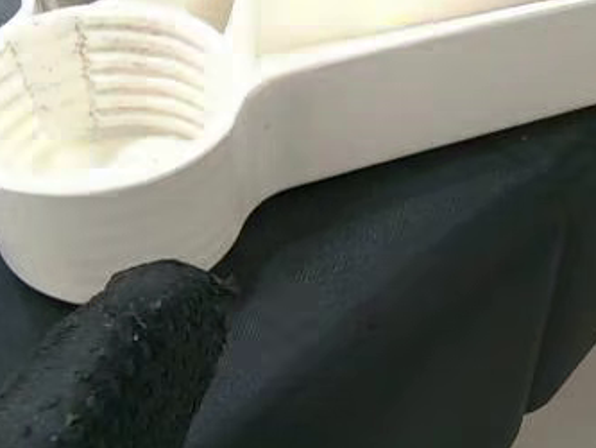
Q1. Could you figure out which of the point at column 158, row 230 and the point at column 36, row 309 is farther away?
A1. point at column 36, row 309

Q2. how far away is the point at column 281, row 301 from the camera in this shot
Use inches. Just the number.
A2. 6.9

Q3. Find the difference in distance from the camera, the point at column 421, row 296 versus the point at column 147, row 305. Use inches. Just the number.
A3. 4.0

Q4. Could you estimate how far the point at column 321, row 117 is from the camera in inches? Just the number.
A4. 6.4

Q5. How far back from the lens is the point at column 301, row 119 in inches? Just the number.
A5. 6.3

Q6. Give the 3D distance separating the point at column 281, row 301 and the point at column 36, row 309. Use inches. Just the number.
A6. 2.3

